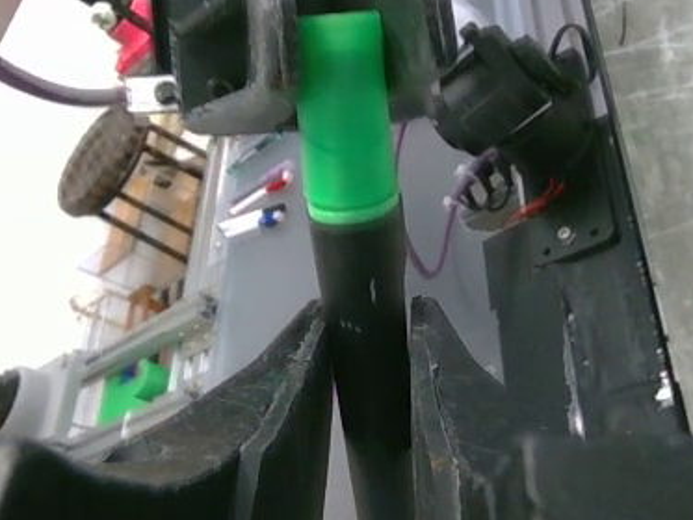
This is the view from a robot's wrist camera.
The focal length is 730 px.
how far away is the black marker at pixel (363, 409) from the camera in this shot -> Relative to the camera, the black marker at pixel (363, 409) sits at a depth of 0.129 meters.
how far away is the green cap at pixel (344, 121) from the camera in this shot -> Relative to the camera, the green cap at pixel (344, 121) sits at a depth of 0.107 meters.
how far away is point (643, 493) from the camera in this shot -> Relative to the camera, point (643, 493) sits at a depth of 0.033 meters.
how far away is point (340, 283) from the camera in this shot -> Relative to the camera, point (340, 283) sits at a depth of 0.117 meters.
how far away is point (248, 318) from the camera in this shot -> Relative to the camera, point (248, 318) sits at a depth of 0.819 meters.
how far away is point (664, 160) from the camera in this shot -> Relative to the camera, point (664, 160) sits at a depth of 0.510 meters.
